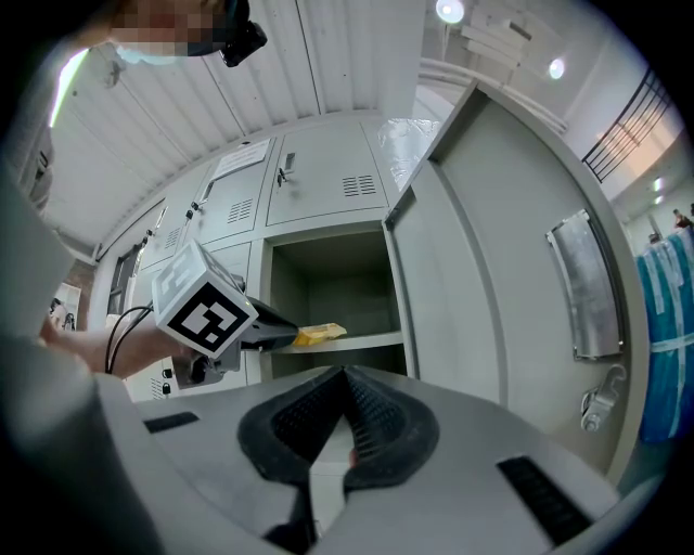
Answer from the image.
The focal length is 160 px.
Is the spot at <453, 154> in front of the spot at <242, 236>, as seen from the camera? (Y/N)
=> Y
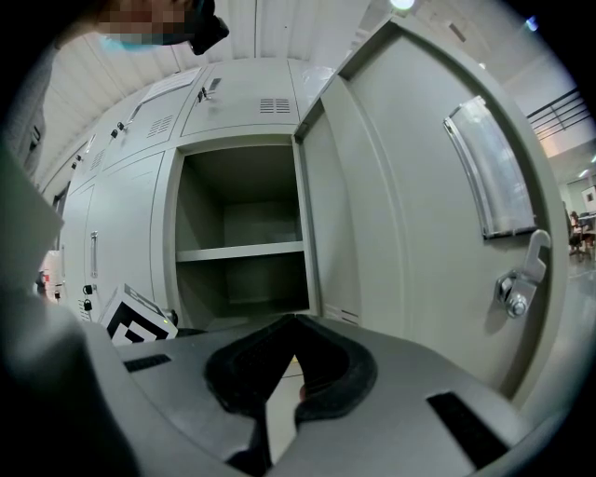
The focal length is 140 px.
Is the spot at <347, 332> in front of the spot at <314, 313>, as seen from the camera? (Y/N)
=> Y
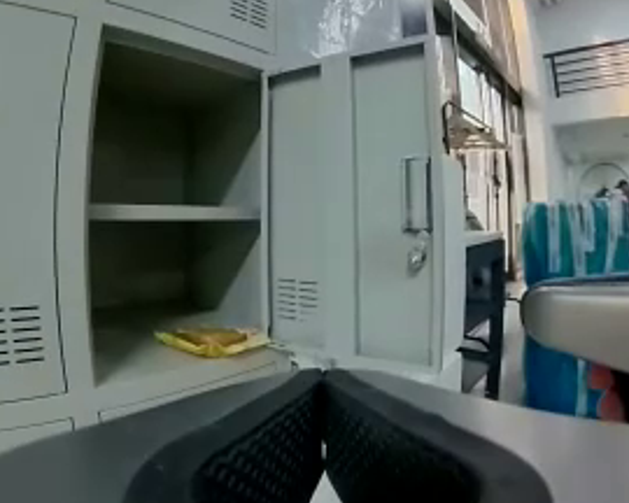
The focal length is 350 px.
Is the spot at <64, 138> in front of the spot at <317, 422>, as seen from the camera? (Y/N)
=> N
